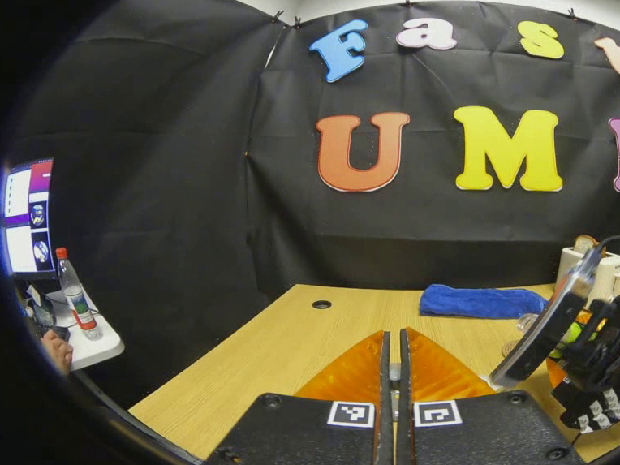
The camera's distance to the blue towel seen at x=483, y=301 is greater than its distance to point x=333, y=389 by 40.8 centimetres.
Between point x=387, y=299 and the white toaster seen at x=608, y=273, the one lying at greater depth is point x=387, y=299.
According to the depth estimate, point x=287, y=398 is 7.6 centimetres from the camera.
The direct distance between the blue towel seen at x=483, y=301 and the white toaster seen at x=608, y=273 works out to 33.4 centimetres.
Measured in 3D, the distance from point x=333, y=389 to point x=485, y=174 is 72.7 centimetres.
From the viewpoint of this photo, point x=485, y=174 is 57.8 centimetres away.
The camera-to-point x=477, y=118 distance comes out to 57.0 centimetres.
